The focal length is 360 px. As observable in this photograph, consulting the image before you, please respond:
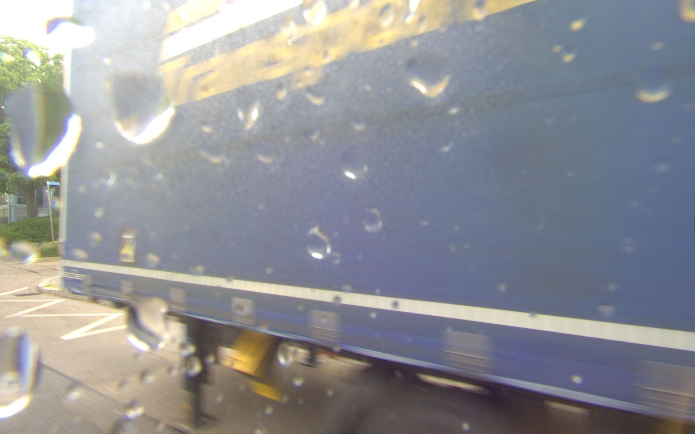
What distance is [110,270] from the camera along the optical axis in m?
2.45

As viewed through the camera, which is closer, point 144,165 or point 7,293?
point 144,165

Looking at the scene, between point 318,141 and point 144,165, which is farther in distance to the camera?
point 144,165

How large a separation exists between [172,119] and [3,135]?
81.1 ft

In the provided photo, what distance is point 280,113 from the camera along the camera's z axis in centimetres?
158

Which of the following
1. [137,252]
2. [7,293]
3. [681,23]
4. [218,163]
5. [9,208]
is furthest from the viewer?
[9,208]

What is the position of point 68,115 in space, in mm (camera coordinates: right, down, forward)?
(-2318, -860, 2944)

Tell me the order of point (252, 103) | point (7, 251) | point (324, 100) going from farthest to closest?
1. point (7, 251)
2. point (252, 103)
3. point (324, 100)

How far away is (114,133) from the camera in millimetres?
2545

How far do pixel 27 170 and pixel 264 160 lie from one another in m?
24.8

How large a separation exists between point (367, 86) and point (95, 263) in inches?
98.1

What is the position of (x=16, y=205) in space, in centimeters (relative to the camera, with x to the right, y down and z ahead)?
(-3024, -158, 3239)

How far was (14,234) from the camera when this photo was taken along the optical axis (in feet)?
69.3

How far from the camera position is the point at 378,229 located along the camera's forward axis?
129cm

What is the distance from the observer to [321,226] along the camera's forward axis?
1.64m

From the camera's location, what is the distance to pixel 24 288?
935 cm

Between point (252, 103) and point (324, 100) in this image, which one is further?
point (252, 103)

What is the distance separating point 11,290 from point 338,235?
11.4 m

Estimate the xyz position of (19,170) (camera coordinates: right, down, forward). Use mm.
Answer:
(-17970, -2811, 19446)

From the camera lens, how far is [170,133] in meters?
2.22

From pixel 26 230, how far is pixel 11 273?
13324mm

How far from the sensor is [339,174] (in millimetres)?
1424

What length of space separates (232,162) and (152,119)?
0.85 metres
